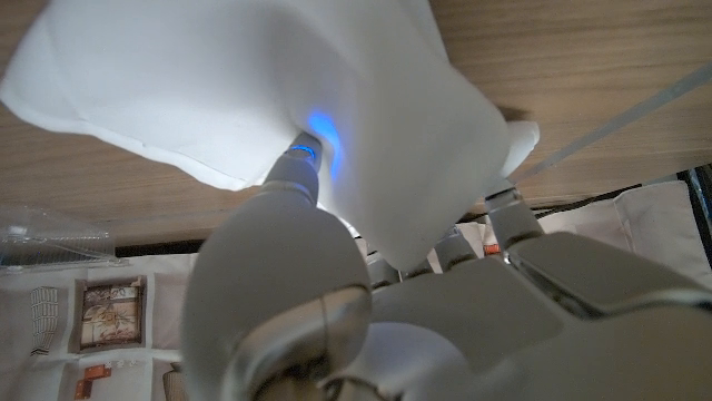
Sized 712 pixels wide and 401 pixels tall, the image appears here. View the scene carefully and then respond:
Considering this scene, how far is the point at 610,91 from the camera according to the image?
0.434 feet

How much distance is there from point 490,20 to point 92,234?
0.449 meters

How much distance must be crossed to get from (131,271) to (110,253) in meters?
0.267

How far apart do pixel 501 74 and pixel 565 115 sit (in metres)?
0.074

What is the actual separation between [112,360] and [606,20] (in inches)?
32.37

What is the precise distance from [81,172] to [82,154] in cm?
3.8

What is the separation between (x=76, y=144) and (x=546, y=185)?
1.452ft

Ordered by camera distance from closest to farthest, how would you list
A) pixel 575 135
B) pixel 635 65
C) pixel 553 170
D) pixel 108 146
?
pixel 635 65 < pixel 108 146 < pixel 575 135 < pixel 553 170

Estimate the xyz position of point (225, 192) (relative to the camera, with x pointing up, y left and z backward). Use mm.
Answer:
(19, 130, -243)

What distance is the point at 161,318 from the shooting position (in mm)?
519

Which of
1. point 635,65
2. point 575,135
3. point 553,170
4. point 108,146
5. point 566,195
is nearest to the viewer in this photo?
point 635,65

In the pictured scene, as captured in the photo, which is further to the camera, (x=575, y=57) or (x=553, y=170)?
(x=553, y=170)

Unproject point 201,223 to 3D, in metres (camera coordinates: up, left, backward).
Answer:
(-0.015, 0.241, -0.382)

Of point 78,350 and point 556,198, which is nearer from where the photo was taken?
point 556,198

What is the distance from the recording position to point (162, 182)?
0.207m

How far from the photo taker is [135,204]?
26.0 centimetres

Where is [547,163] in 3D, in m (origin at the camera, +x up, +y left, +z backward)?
(0.043, -0.180, -0.233)

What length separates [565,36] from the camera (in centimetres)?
9.5

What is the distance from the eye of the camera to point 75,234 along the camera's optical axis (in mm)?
303

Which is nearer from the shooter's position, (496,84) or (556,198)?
(496,84)

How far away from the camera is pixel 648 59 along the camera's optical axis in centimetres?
11.1

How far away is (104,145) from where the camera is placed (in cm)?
14.4

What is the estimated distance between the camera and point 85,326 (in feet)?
1.733
